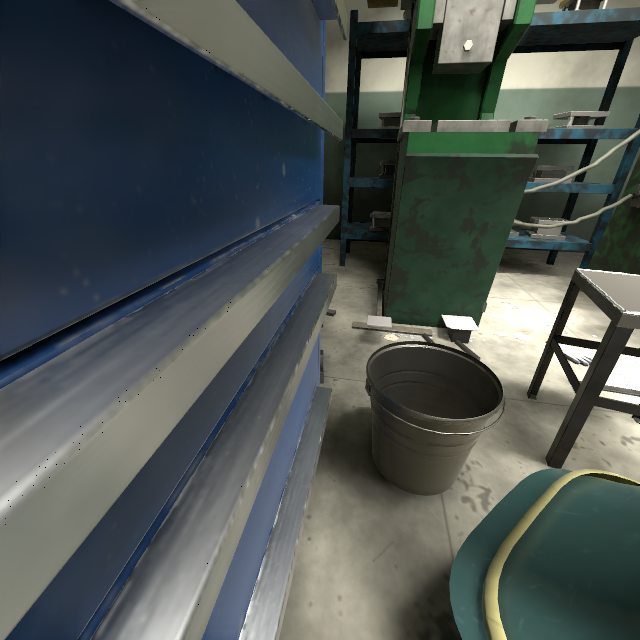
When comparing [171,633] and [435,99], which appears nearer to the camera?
[171,633]

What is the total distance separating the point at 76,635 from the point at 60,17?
0.654 ft

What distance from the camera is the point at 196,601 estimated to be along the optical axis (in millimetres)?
129

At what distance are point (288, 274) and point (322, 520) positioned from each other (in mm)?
616

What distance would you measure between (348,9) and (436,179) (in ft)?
7.275

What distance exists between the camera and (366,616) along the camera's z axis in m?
0.507

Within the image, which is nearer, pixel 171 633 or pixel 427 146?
pixel 171 633

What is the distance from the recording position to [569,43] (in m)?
1.859

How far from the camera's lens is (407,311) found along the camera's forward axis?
1.413m

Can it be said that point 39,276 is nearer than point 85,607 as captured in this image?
Yes

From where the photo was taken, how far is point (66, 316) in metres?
0.097

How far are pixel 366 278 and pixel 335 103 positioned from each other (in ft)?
5.403

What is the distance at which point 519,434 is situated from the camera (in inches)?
33.83

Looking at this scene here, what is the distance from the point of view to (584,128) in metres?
1.696

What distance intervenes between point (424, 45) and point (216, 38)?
5.213ft

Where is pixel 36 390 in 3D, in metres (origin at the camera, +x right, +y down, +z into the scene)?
(-0.073, 0.018, 0.081)

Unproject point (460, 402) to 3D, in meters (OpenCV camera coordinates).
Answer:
(0.346, 0.203, 0.767)

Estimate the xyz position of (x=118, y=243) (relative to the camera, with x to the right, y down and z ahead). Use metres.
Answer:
(-0.074, -0.028, 0.114)

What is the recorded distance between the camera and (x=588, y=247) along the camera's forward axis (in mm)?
1939

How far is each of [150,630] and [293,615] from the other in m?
0.529

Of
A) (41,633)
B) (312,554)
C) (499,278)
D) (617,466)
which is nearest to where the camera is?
(41,633)

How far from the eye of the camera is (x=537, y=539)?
35.3 centimetres

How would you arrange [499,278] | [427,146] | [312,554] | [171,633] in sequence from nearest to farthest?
1. [171,633]
2. [312,554]
3. [427,146]
4. [499,278]
